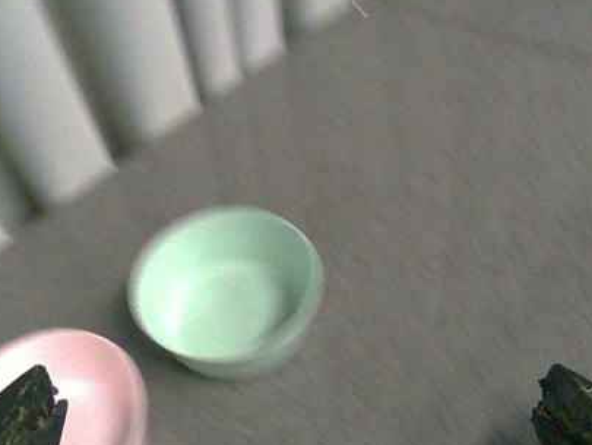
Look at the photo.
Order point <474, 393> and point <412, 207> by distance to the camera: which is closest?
point <474, 393>
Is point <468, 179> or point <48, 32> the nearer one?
point <48, 32>
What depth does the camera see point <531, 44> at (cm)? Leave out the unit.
61.2
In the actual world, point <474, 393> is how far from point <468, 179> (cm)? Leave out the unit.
18.9
